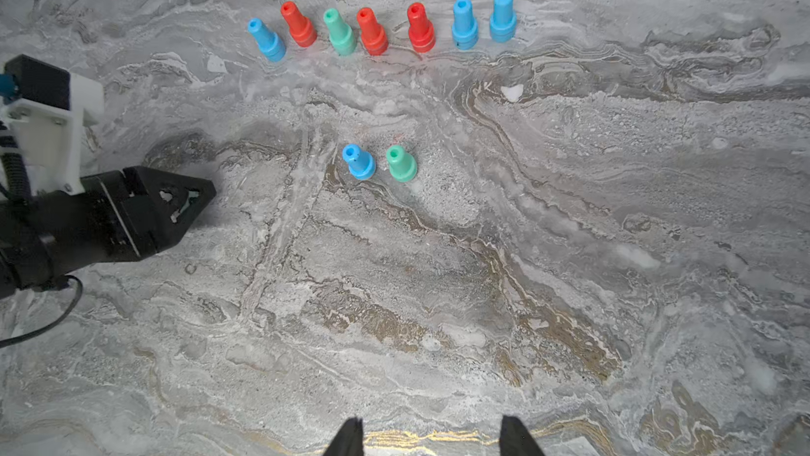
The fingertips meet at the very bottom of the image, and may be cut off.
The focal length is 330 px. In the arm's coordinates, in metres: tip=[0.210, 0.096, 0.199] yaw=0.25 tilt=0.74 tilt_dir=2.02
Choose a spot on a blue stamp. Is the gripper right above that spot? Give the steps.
Blue stamp: pixel (358, 162)
Where the gripper would land: (476, 376)
Error right in the image ≈ -0.102 m
Error up in the image ≈ 0.174 m
Image right, in the arm's axes = (cos(yaw), sin(yaw)) = (cos(0.25), sin(0.25)) = (0.969, 0.247)
Image up, in the arm's axes = (-sin(yaw), cos(yaw)) = (-0.247, 0.969)
Move = error right × image right + error up × image up = -0.102 × (0.969, 0.247) + 0.174 × (-0.247, 0.969) = (-0.142, 0.143) m
Target = tip + move = (0.210, 0.096) + (-0.142, 0.143) = (0.068, 0.239) m
Length of the move = √((-0.142)² + 0.143²) = 0.202 m
Lined up (within 0.02 m)? 0.202 ≥ 0.02, so no
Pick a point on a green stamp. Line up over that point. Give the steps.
Green stamp: pixel (400, 164)
Where the gripper would land: (476, 376)
Error right in the image ≈ -0.061 m
Error up in the image ≈ 0.167 m
Image right, in the arm's axes = (cos(yaw), sin(yaw)) = (cos(0.25), sin(0.25)) = (0.969, 0.247)
Image up, in the arm's axes = (-sin(yaw), cos(yaw)) = (-0.247, 0.969)
Move = error right × image right + error up × image up = -0.061 × (0.969, 0.247) + 0.167 × (-0.247, 0.969) = (-0.100, 0.147) m
Target = tip + move = (0.210, 0.096) + (-0.100, 0.147) = (0.110, 0.243) m
Length of the move = √((-0.100)² + 0.147²) = 0.178 m
Lined up before moving (within 0.02 m)? 0.178 ≥ 0.02, so no
